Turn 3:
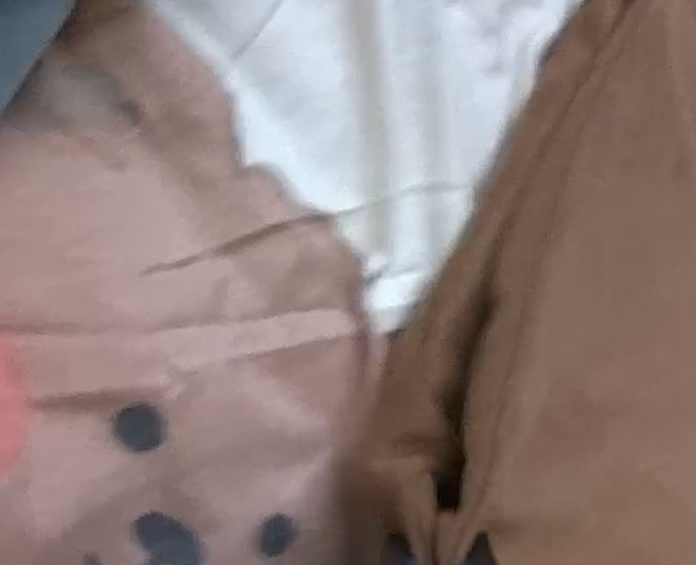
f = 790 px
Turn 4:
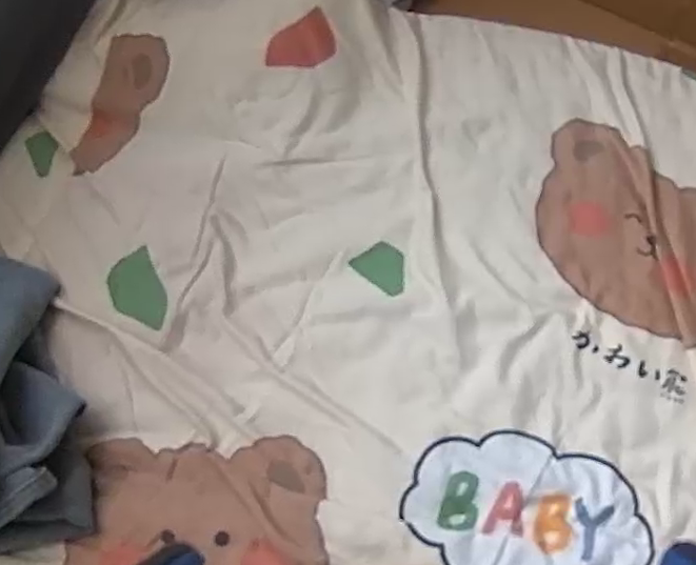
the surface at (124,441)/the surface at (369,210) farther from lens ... the surface at (369,210)
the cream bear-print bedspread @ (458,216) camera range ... 66.0cm
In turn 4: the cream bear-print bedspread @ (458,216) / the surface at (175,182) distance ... 25.8cm
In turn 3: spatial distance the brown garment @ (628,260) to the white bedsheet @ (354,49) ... 12.0cm
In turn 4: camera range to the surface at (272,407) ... 58.6cm
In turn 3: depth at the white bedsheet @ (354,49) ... 21.0cm
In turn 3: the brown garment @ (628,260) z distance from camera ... 25.7cm
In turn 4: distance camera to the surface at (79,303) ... 64.6cm
